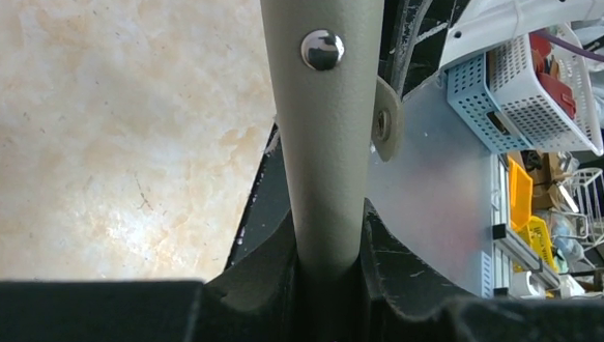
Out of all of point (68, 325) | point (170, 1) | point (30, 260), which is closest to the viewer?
point (68, 325)

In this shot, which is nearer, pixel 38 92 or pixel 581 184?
pixel 38 92

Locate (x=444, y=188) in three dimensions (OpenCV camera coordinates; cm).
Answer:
(24.2, 2.9, 74.3)

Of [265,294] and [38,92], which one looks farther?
[38,92]

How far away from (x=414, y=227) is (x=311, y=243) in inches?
22.98

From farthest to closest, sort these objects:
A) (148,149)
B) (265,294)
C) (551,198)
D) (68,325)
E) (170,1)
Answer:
(551,198) > (170,1) > (148,149) > (265,294) > (68,325)

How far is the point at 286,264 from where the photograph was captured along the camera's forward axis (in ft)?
0.310

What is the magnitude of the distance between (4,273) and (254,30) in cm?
34.9

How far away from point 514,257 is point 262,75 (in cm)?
62.6

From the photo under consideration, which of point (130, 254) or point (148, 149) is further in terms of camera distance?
point (148, 149)

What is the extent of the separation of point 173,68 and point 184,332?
0.423 metres

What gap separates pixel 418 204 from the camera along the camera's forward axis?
672 mm

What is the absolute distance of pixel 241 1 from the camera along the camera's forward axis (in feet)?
1.720

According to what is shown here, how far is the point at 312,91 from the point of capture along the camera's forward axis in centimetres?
7.3

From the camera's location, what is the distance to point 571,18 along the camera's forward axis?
1.319 ft

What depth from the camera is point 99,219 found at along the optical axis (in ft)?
1.157

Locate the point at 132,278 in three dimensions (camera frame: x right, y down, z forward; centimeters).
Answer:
(-13.0, 8.2, 35.9)

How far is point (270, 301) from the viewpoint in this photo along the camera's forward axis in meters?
0.073

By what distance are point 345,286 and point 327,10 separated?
0.060 meters

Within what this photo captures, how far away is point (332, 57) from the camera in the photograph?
7.0 centimetres

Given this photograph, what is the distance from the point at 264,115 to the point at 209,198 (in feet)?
0.410

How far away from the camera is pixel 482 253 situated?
77.8 centimetres

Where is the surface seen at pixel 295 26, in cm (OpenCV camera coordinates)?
(-0.1, -2.2, 6.8)
